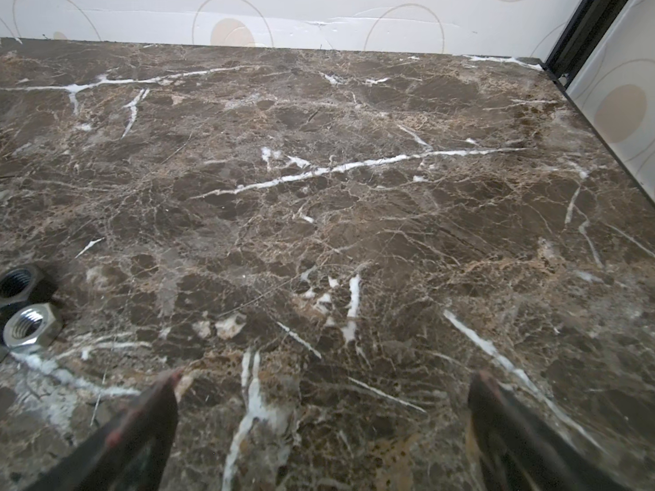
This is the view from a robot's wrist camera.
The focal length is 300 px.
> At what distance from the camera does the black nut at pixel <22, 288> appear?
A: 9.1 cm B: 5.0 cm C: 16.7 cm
C
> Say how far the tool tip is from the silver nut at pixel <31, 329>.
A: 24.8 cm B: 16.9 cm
B
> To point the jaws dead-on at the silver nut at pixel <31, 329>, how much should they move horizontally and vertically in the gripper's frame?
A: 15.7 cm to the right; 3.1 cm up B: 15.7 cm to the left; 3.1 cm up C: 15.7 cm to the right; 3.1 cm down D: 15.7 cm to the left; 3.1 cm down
D
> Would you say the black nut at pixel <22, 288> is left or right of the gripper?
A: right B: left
B
